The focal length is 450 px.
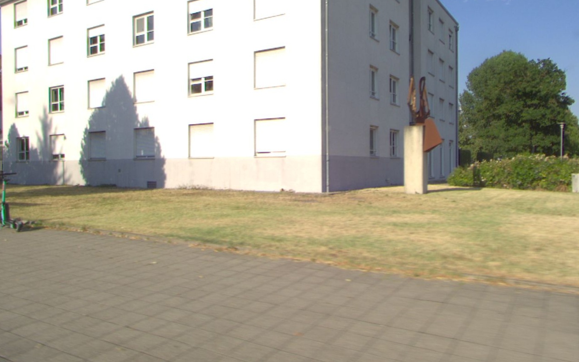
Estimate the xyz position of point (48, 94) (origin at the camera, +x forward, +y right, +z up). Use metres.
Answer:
(26.59, -14.30, 4.93)

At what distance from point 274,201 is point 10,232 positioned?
24.2ft

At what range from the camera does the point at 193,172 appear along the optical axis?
20.4 m

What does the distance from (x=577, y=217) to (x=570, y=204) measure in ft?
12.1

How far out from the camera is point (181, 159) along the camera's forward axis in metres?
20.8

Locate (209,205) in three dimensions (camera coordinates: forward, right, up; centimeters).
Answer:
(1385, -245, -71)

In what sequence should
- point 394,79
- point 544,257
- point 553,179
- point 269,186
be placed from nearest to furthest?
point 544,257
point 269,186
point 553,179
point 394,79

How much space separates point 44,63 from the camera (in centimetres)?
2670

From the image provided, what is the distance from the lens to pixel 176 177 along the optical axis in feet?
69.1

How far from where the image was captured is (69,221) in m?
10.5

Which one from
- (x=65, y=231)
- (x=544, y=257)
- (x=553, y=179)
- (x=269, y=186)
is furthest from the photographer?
(x=553, y=179)

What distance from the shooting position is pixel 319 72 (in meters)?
16.9

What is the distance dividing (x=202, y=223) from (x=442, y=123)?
25.9 m

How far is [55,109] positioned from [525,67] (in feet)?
201

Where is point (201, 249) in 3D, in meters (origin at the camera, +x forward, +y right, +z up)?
(7.73, -1.51, -1.12)

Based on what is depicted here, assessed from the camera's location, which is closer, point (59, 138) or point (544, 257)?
point (544, 257)

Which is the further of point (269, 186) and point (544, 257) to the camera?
point (269, 186)

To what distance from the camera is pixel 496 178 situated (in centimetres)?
2216

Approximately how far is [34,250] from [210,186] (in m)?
11.9

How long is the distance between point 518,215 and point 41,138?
26.2m

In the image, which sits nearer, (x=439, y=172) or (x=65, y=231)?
(x=65, y=231)

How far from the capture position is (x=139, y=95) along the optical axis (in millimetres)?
22420

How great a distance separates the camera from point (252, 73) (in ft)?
60.7
